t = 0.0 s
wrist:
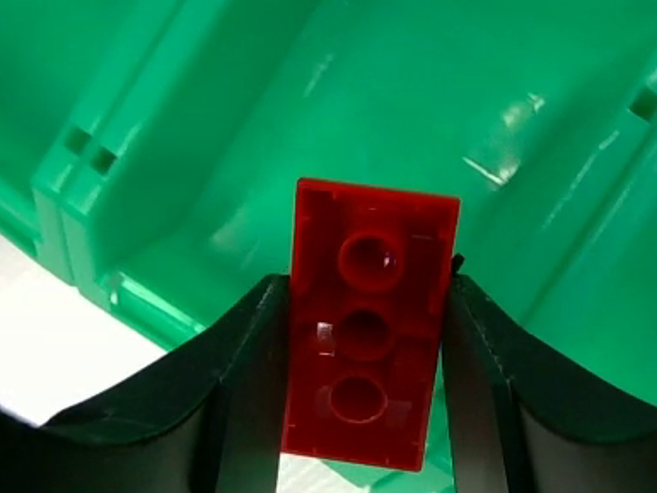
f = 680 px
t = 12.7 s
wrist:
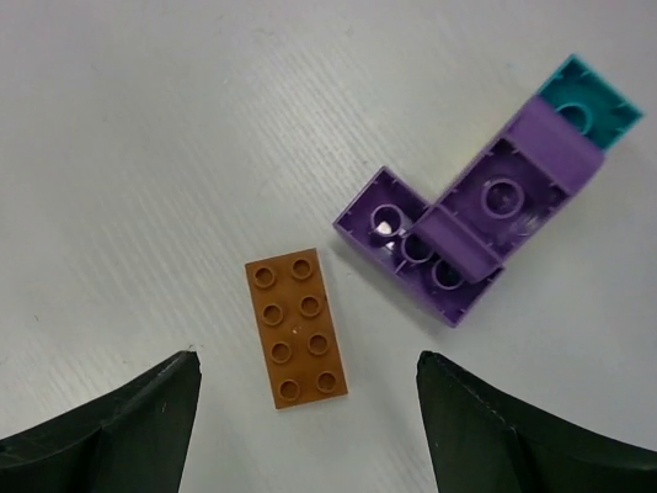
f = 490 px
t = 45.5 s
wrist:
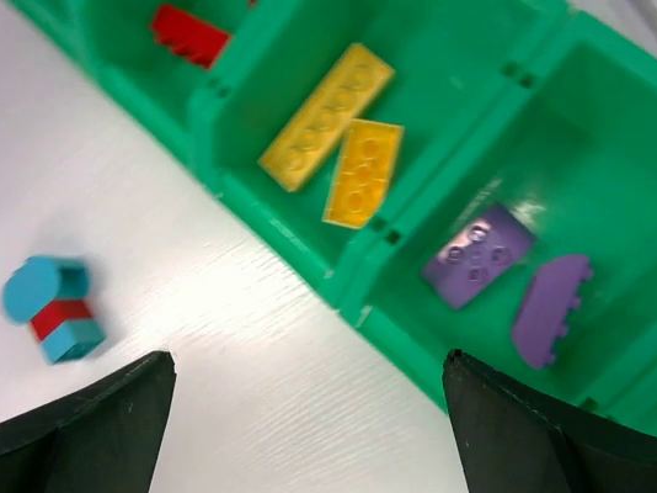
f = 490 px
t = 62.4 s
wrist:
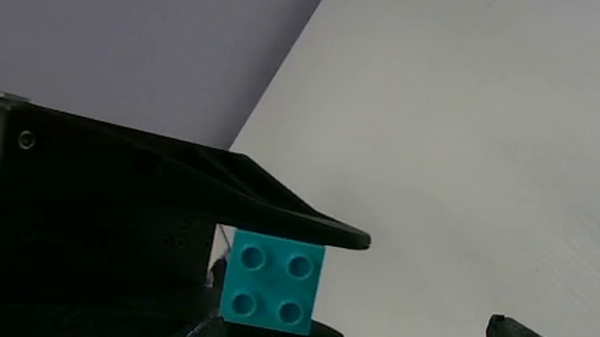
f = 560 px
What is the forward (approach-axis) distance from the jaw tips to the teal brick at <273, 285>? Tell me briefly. Around 3.3 centimeters to go.
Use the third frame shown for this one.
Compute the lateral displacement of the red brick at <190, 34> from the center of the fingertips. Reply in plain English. Roughly 7.7 centimeters to the left for the red brick at <190, 34>.
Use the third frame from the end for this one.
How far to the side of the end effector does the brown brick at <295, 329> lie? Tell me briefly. 0.4 centimeters to the left, approximately.
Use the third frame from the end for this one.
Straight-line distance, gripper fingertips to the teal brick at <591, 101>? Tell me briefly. I'd put it at 12.9 centimeters.
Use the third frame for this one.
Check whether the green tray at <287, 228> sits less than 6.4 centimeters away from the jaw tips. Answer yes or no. No.
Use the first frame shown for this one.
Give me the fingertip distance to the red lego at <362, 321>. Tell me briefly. Approximately 1.2 centimeters.
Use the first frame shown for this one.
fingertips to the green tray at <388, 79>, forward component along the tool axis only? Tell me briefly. 11.2 centimeters along the approach axis.
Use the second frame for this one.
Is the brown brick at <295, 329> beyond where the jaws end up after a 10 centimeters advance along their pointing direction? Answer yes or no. No.
